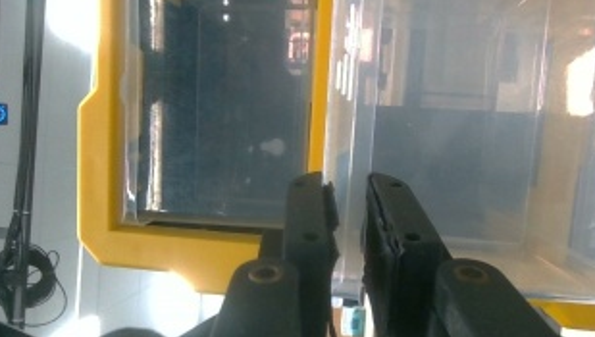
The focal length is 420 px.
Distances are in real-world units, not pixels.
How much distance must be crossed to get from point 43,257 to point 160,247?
1.932m

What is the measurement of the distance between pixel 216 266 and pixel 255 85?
79 millimetres

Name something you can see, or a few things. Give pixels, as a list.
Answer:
- clear drawer (474, 145)

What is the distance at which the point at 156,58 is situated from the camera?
0.614 feet

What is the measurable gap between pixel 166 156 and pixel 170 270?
49mm

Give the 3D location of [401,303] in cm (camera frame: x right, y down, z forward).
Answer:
(1.9, 2.5, 7.5)

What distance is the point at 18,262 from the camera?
1.645 metres

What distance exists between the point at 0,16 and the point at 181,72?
2.240 metres

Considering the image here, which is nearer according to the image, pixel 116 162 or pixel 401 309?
pixel 401 309

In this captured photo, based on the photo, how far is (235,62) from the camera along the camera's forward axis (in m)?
0.184

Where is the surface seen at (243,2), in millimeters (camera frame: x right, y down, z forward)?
(-23, -72, 184)

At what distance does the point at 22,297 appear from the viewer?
1656 mm

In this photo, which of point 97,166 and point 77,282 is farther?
point 77,282

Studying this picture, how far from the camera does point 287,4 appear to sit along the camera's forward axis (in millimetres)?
182

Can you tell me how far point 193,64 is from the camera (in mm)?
186

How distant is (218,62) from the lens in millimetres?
185

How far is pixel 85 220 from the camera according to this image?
0.181 m
